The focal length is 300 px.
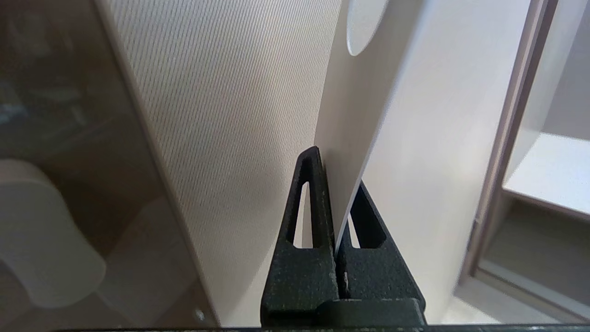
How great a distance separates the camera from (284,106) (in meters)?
0.162

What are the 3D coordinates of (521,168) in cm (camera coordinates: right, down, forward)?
(70.5, 0.5, 94.8)

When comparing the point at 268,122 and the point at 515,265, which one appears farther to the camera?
the point at 515,265

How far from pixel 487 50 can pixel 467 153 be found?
7.01 inches

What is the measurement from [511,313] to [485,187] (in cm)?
47.2

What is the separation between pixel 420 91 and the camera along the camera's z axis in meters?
0.303

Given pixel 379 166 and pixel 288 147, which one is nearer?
pixel 288 147

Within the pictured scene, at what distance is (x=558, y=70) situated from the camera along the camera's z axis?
963mm

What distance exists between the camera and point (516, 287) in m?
1.003

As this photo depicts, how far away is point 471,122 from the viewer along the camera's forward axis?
20.07 inches

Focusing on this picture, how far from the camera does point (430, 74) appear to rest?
31.0cm

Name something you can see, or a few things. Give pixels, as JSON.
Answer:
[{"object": "thin card", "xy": [355, 138]}]

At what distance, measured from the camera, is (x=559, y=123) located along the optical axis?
1.076 metres

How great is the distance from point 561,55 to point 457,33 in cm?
85.5

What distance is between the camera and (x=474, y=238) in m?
0.937

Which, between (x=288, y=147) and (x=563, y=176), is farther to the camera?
(x=563, y=176)

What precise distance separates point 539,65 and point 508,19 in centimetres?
28.3

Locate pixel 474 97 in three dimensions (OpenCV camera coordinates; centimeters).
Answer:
(28.2, -11.1, 48.0)
